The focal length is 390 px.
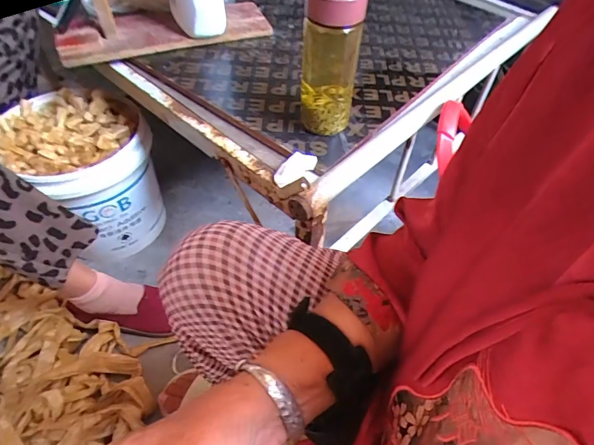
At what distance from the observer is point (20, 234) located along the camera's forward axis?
1.740ft

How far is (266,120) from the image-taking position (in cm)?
56.8

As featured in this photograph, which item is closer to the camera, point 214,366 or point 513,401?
point 513,401

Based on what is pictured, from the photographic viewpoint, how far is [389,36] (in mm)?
803

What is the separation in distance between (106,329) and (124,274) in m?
0.147

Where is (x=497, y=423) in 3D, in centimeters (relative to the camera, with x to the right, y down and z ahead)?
(8.7, 8.7, 16.6)

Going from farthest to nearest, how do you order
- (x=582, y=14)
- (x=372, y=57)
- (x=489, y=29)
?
(x=489, y=29), (x=372, y=57), (x=582, y=14)

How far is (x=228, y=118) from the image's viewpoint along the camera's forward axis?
0.575m

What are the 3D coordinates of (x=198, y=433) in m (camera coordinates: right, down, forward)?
(-0.050, 0.108, 0.199)

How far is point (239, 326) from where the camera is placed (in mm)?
335

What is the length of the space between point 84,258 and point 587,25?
2.907 ft

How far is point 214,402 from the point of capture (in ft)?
0.711

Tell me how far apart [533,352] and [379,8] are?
89.5 centimetres

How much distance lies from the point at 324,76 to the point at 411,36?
10.73 inches

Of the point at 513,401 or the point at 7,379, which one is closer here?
the point at 513,401

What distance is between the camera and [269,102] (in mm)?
600

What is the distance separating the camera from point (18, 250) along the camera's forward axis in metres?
0.535

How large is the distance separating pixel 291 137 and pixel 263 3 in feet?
1.196

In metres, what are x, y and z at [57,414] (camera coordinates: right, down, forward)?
(-0.372, 0.299, 0.613)

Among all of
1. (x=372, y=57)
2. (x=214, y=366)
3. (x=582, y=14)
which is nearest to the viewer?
(x=582, y=14)

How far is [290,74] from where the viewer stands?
2.161 ft

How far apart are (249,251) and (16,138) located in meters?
0.599

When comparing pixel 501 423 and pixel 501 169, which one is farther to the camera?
pixel 501 169
